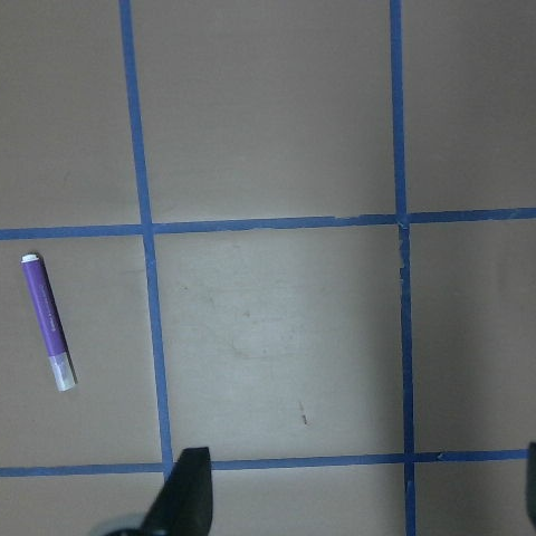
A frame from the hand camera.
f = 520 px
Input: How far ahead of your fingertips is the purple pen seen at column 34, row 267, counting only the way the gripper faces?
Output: 32.7cm forward.
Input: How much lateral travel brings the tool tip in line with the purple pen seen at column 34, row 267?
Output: I'd say 28.8cm to the left.
